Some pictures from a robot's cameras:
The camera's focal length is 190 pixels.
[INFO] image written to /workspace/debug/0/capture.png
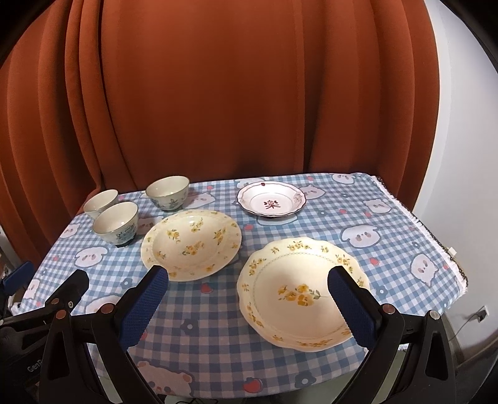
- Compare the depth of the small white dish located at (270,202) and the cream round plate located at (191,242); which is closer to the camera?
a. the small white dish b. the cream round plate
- b
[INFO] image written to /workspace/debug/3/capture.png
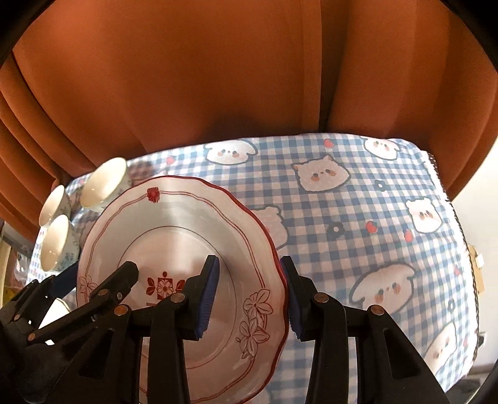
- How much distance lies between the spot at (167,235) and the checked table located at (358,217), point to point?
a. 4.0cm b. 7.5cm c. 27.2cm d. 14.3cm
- c
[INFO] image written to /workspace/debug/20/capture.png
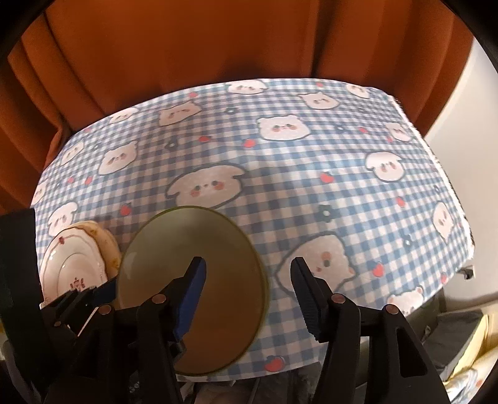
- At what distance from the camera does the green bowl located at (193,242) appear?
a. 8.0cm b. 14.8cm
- b
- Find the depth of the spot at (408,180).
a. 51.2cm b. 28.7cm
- b
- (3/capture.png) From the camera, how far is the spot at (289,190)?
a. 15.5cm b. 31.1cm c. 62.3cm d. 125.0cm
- b
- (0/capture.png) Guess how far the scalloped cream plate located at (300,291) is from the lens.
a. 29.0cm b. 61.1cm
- a
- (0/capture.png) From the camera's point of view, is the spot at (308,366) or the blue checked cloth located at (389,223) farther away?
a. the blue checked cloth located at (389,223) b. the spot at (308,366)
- a
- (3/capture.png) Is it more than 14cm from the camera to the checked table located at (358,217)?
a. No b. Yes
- b
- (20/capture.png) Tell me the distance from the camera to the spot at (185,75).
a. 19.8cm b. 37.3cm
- b
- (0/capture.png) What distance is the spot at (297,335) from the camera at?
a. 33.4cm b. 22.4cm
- b
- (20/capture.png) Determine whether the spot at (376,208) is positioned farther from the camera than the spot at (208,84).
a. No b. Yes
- a
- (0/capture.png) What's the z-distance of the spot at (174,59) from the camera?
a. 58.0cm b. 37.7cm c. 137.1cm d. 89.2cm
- b
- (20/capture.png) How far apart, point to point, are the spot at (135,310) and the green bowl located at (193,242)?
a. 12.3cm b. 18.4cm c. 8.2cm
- c
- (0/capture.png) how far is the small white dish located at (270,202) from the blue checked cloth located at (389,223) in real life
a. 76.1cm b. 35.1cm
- b
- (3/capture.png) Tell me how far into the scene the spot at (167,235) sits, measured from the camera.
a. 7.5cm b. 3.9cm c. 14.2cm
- c
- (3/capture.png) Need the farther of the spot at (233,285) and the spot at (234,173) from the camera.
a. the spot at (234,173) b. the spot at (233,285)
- a
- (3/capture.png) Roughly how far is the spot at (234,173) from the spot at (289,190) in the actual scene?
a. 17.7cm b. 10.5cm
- b
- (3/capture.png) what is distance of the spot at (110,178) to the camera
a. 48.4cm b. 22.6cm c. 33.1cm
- c
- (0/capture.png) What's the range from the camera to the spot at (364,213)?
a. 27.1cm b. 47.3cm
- b
